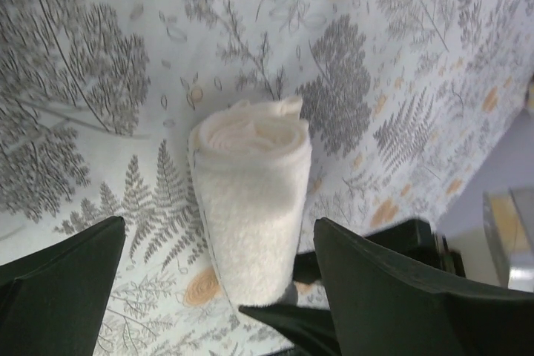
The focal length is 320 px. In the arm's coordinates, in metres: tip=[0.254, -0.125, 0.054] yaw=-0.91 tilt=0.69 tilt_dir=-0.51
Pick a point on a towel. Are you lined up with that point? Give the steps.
Towel: pixel (262, 190)
Where the gripper would land if lowered straight down: (166, 174)
Offset right in the picture: about 0.027 m
Offset up in the picture: about 0.006 m (measured in the arm's xy plane; from this camera angle, the point appears below the landing spot)
Picture right, in the arm's axes = (cos(yaw), sin(yaw)) = (cos(-0.91), sin(-0.91)) = (0.614, -0.790)
Picture up, in the arm's axes = (-sin(yaw), cos(yaw)) = (0.790, 0.614)
Move = offset right * picture right + offset up * picture up = 0.027 * (0.614, -0.790) + 0.006 * (0.790, 0.614) = (0.021, -0.018) m
Goal = tip + move = (0.254, -0.125) + (0.021, -0.018) = (0.275, -0.143) m
Distance to move = sqrt(0.021^2 + (-0.018)^2) = 0.028 m
Lined up (within 0.02 m)? 0.028 >= 0.02, so no
